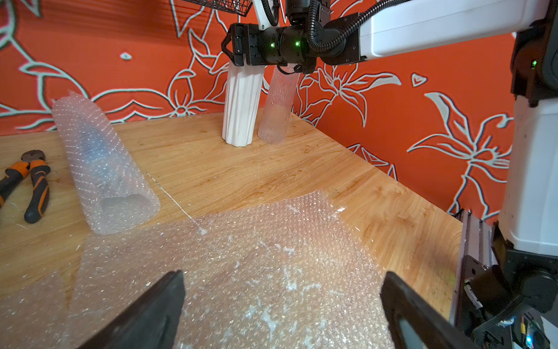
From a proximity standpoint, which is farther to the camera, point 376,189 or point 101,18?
point 376,189

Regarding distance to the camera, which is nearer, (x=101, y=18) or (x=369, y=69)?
(x=101, y=18)

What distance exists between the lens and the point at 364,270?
1.128 ft

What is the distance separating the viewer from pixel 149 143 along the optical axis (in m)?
0.458

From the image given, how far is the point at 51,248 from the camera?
261 millimetres

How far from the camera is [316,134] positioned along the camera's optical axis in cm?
72.3

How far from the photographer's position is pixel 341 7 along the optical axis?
0.658m

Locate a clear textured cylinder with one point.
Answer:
(275, 118)

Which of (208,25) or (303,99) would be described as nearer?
(208,25)

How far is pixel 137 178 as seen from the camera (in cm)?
30.8

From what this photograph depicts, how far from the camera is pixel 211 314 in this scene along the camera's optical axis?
0.815ft

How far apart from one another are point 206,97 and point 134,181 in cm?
40.0

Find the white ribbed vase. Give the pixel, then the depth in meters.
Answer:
(242, 108), 0.478 meters

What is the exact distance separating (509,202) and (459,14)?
0.795 feet

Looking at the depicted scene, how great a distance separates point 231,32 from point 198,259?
1.236ft

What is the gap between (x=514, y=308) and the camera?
284 mm

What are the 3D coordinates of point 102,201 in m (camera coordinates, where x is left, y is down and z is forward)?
(0.243, 0.034, 0.284)

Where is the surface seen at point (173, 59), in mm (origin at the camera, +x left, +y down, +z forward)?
(265, -271, 503)

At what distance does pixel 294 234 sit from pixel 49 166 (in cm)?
43.2
